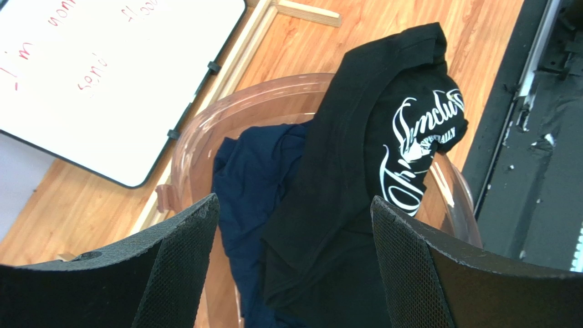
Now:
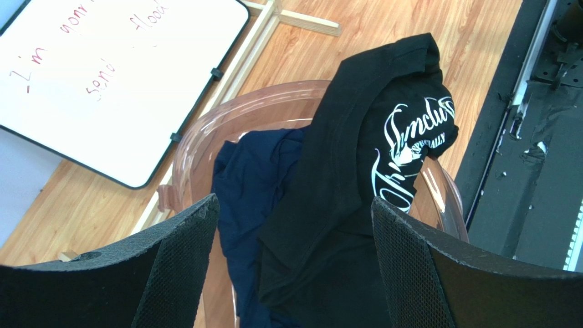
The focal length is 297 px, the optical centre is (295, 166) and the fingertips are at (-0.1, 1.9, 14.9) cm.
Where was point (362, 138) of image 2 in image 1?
[369, 134]
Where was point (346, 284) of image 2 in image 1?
[354, 284]
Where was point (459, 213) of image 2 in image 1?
[469, 209]
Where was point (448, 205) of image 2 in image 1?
[458, 201]
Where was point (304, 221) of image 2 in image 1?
[309, 220]
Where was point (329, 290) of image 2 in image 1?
[336, 291]
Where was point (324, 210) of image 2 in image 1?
[331, 209]
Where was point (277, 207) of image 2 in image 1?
[280, 205]
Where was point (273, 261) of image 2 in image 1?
[278, 262]
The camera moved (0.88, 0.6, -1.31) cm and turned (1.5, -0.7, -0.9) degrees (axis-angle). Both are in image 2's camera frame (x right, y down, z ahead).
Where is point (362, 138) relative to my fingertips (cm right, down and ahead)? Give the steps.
Same point in image 1: (369, 134)
Lens distortion: small
Without the rotation = (369, 134) rotated by (-1.5, 0.7, 0.9) degrees = (373, 143)
Disparity in x = 373 − 362 = 11 px
Pixels from centre = 373 − 295 = 78 px
Depth = (focal length × move right − pixels from centre × move ahead) ÷ disparity = (297 × 0.88 − 78 × (-1.31)) ÷ 11 = (261.36 − (-102.18)) ÷ 11 = 363.54 ÷ 11 = 33.0 cm
Right of the camera = (x − centre x) × depth ÷ focal length = (362 − 295) × 33.0 ÷ 297 = 7.4 cm
Down from the camera = (y − centre y) × depth ÷ focal length = (138 − 166) × 33.0 ÷ 297 = -3.1 cm
Offset = (right, down, depth) − fingertips = (7.4, -3.1, 33.0) − (-0.1, 1.9, 14.9) = (7.5, -5.0, 18.1) cm
Between the fingers? no
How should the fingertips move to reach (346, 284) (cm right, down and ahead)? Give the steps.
Same point in image 1: (354, 284)
Lens distortion: small
Without the rotation = (354, 284) rotated by (-1.5, 0.7, 0.9) degrees = (356, 294)
Disparity in x = 356 − 346 = 10 px
Pixels from centre = 356 − 295 = 61 px
Depth = (focal length × move right − pixels from centre × move ahead) ÷ disparity = (297 × 0.88 − 61 × (-1.31)) ÷ 10 = (261.36 − (-79.91)) ÷ 10 = 341.27 ÷ 10 = 34.1 cm
Right of the camera = (x − centre x) × depth ÷ focal length = (346 − 295) × 34.1 ÷ 297 = 5.9 cm
Down from the camera = (y − centre y) × depth ÷ focal length = (284 − 166) × 34.1 ÷ 297 = 13.5 cm
Offset = (right, down, depth) − fingertips = (5.9, 13.5, 34.1) − (-0.1, 1.9, 14.9) = (6.0, 11.6, 19.2) cm
Between the fingers? no
